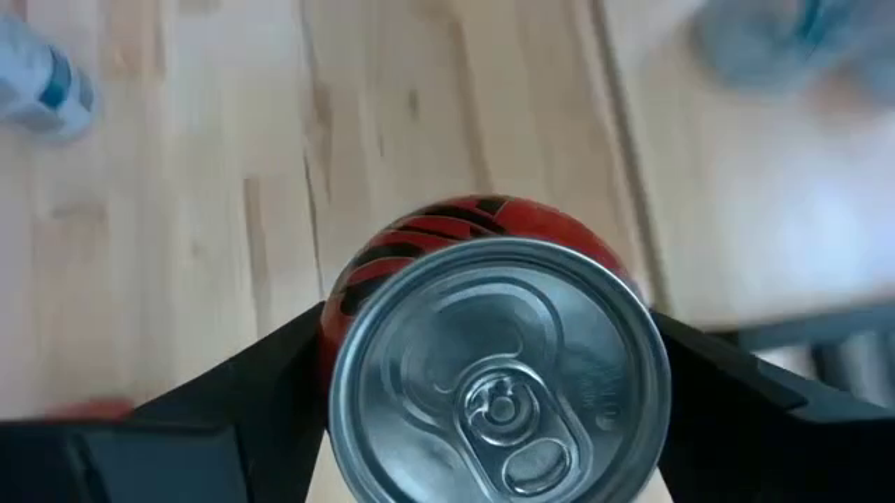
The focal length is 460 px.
The distance separating the lid from the fingertips is 0.036 m.
